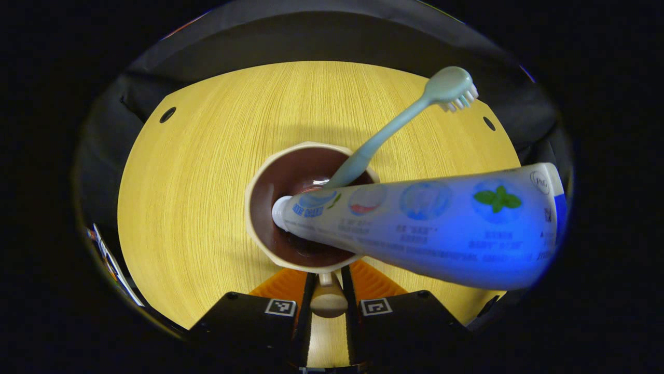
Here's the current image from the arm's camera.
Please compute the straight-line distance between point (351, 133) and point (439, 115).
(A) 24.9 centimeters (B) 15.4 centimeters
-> A
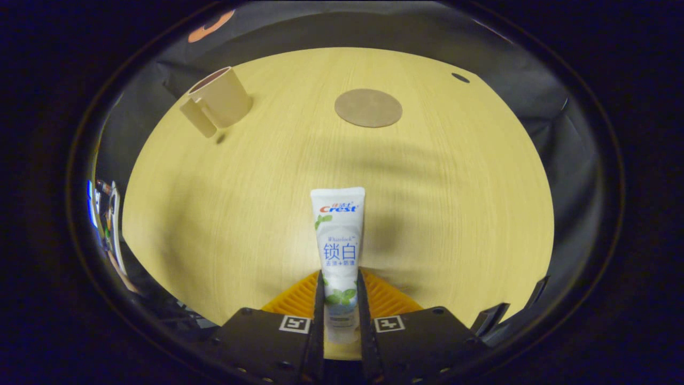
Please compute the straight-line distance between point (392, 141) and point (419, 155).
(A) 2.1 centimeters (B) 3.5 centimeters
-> B
